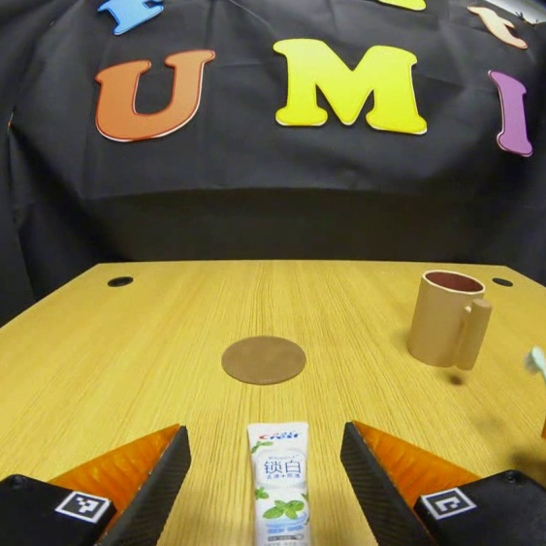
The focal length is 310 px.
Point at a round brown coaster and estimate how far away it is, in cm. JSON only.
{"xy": [261, 359], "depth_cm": 32.5}
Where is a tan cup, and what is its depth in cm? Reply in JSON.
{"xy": [451, 305], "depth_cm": 27.0}
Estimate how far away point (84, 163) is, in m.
0.545
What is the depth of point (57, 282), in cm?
66.1
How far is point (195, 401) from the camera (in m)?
0.260
